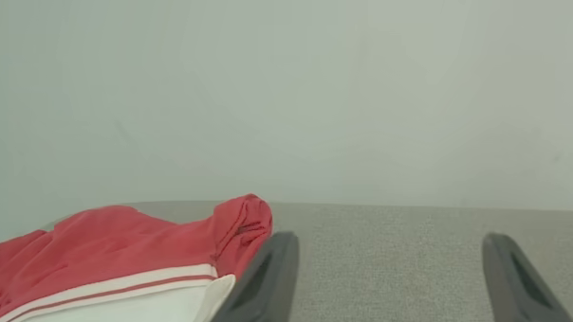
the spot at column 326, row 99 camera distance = 23.7 inches
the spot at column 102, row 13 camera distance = 24.3 inches
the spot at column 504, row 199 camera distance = 23.7 inches
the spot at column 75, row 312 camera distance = 10.4 inches
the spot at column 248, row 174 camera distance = 25.9 inches
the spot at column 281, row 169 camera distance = 25.4 inches
